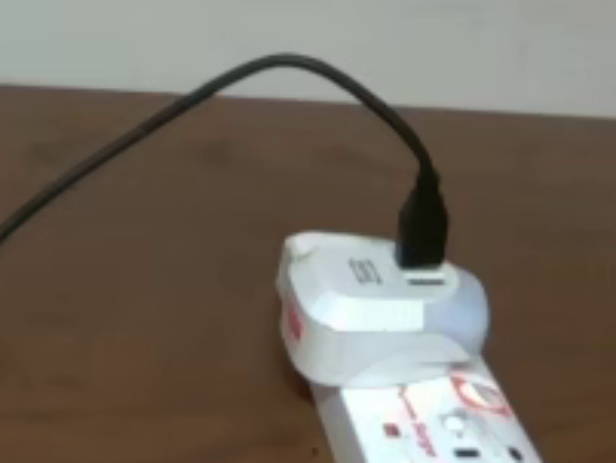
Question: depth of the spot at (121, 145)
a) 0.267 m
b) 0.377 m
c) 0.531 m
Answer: c

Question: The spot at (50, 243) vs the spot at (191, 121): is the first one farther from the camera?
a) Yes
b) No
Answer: b

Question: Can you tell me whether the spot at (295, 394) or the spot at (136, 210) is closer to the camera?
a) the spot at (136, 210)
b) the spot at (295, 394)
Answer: b

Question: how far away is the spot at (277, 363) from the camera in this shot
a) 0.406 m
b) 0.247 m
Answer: a

